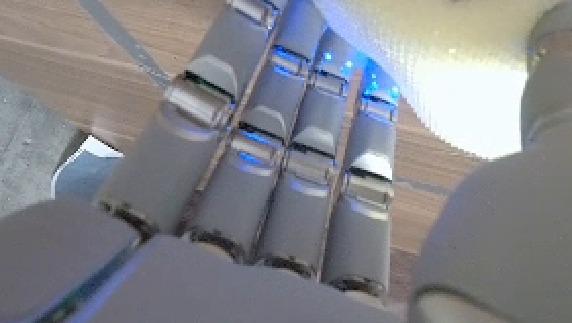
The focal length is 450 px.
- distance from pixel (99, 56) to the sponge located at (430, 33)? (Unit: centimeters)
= 25
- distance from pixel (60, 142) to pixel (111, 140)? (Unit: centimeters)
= 6
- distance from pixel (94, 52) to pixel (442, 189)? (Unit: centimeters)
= 24
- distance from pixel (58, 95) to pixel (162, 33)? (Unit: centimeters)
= 24
